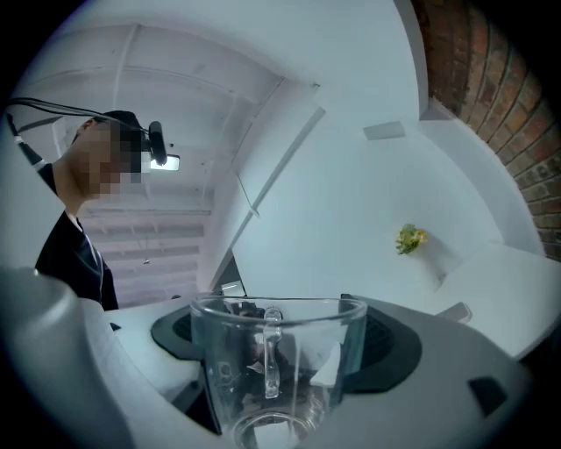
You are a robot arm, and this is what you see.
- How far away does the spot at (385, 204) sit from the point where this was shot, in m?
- It's 0.62 m away.
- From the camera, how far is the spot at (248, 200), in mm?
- 1589 mm, roughly.
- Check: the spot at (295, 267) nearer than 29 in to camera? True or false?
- False
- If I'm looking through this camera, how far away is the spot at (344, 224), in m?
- 0.81 m.
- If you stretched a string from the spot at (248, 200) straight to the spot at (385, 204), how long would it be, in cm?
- ~140 cm
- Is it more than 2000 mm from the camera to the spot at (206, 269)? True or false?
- True
